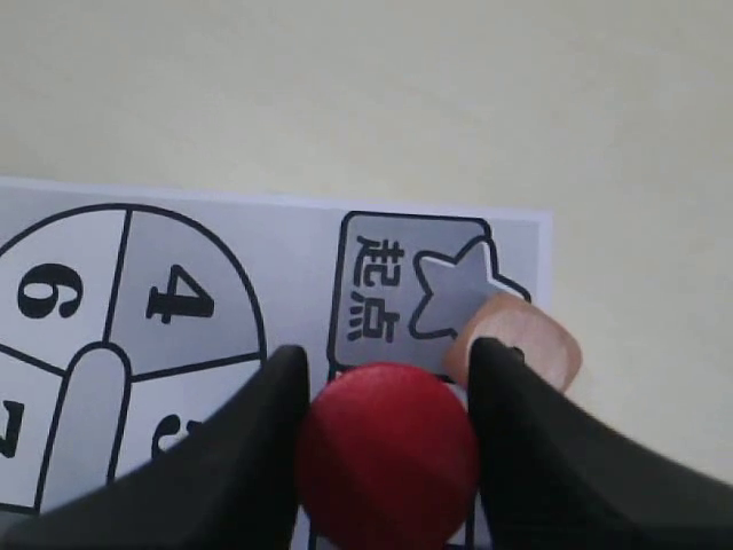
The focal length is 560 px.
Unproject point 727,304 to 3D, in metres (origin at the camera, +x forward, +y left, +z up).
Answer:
(0.174, -0.111, -0.016)

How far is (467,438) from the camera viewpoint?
10.5 centimetres

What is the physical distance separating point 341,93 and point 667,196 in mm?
115

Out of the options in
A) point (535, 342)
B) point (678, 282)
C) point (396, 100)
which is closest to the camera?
point (535, 342)

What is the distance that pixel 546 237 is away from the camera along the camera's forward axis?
18.4cm

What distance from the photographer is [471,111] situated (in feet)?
0.65

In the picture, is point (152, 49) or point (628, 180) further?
point (152, 49)

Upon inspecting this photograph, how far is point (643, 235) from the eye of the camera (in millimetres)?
181

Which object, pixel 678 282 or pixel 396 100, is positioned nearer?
pixel 678 282

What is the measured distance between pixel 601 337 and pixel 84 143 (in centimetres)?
19.2

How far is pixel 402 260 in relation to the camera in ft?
0.62

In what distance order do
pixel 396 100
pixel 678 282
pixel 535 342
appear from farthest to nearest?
pixel 396 100 → pixel 678 282 → pixel 535 342

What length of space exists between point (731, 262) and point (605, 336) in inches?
1.78

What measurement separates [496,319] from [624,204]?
69 mm

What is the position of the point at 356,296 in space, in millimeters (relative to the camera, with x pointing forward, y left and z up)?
(187, 3, -15)

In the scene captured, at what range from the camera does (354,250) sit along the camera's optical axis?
0.19 metres

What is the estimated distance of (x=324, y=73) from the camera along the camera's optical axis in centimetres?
20.6

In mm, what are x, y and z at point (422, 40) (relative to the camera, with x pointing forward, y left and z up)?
(205, -20, 76)

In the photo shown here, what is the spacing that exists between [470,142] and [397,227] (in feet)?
0.13

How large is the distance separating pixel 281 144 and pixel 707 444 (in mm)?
164

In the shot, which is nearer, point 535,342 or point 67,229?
point 535,342

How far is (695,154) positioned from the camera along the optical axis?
18.5 cm

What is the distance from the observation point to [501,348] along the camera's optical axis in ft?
0.36
